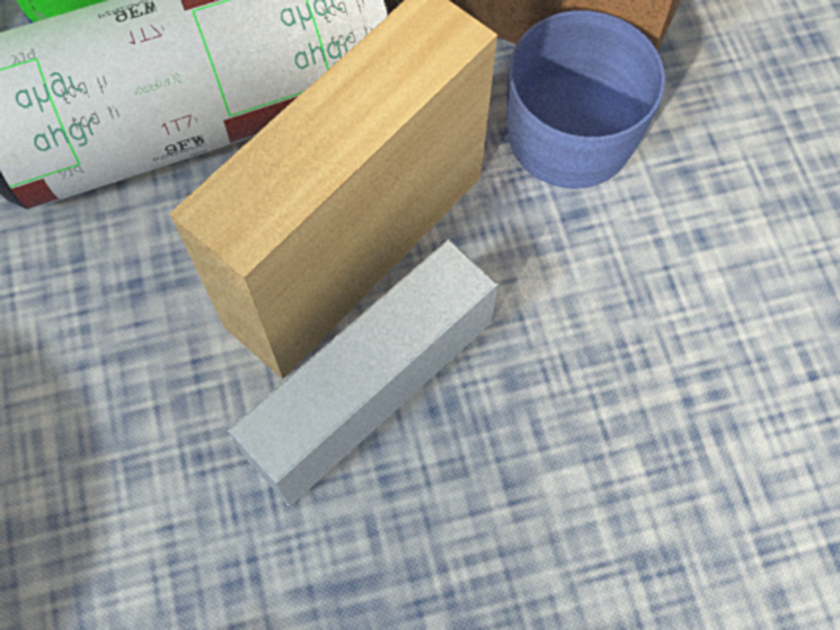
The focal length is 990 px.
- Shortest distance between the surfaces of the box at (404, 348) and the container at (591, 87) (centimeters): 5 cm
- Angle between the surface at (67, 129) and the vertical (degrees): 39 deg
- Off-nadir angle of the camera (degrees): 23 deg
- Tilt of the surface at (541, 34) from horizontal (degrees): 88 deg
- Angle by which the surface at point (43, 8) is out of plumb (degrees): 0 deg
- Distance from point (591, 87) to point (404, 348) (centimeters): 13 cm
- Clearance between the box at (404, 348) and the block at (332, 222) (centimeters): 1 cm
